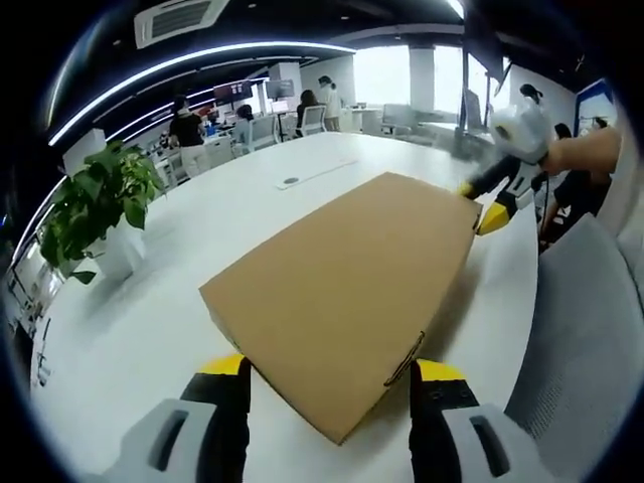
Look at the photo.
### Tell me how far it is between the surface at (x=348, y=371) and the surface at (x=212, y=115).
664.6 centimeters.

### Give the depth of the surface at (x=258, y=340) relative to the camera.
11.3 centimeters.

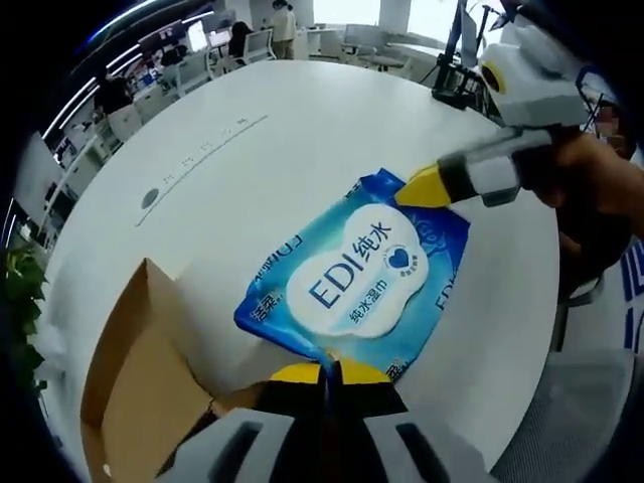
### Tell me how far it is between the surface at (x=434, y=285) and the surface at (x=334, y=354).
8.4 centimeters.

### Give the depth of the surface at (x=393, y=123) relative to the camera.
29.1 centimeters.

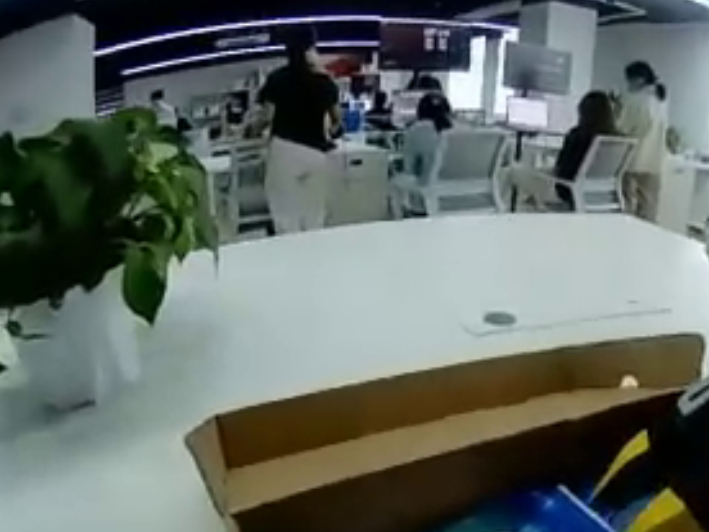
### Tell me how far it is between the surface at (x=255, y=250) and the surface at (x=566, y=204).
243.9 centimeters.

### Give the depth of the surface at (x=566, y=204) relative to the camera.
300.4 centimeters.

